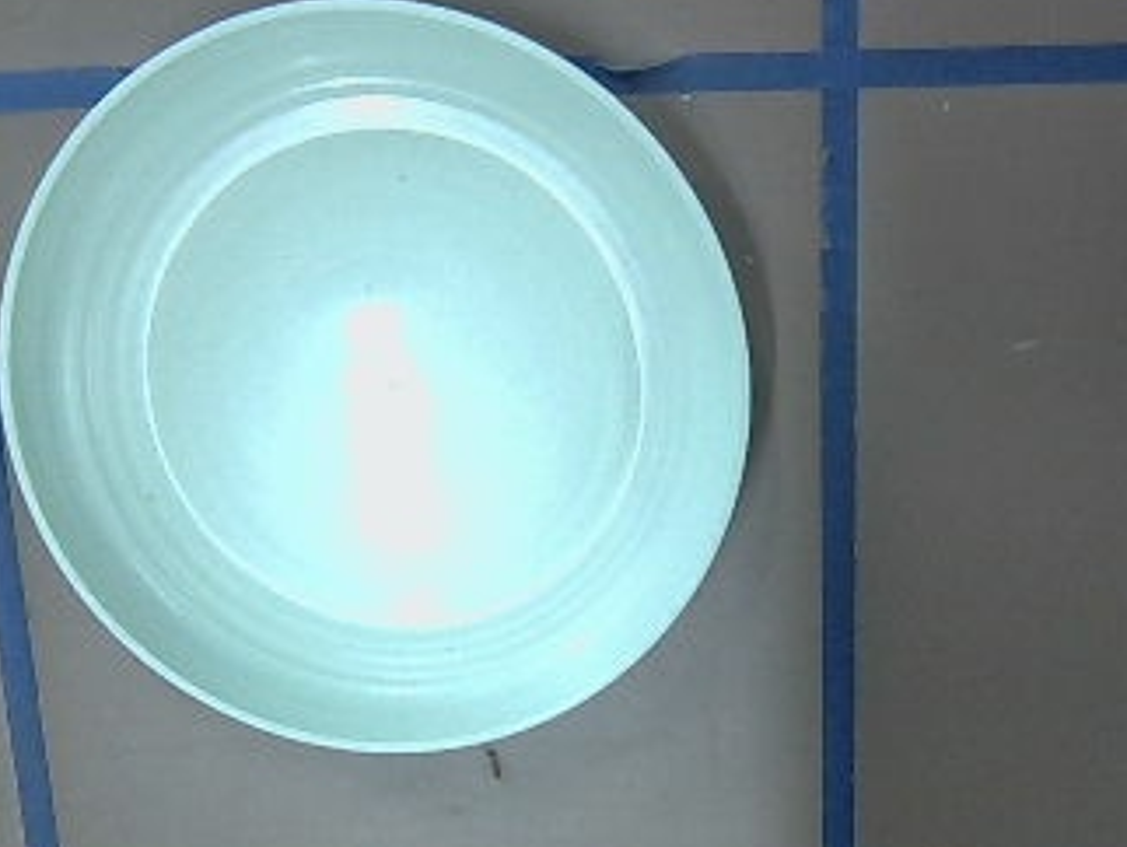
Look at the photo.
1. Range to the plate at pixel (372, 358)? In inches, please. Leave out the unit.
17.5
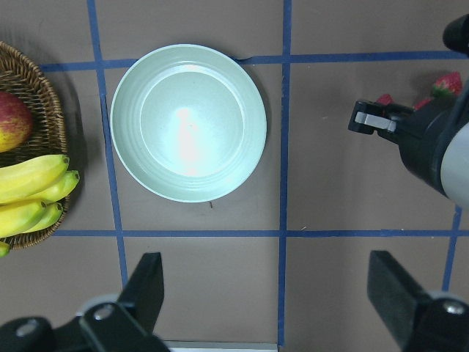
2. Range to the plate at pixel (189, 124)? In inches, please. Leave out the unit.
17.6
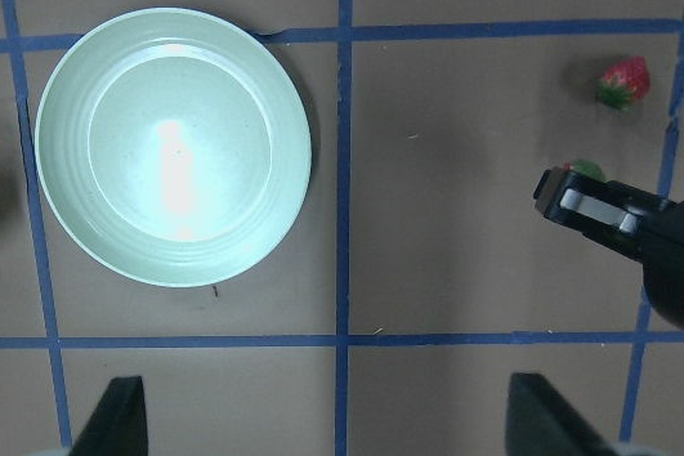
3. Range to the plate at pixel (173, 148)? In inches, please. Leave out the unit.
17.5
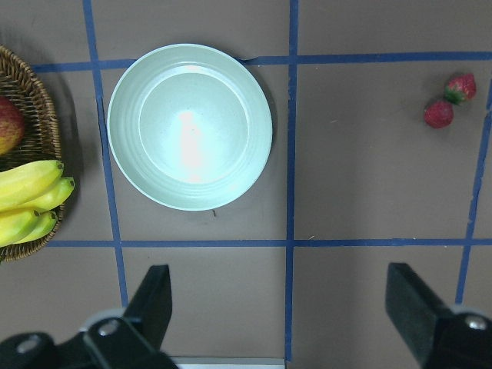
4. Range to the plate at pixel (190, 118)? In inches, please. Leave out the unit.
17.3
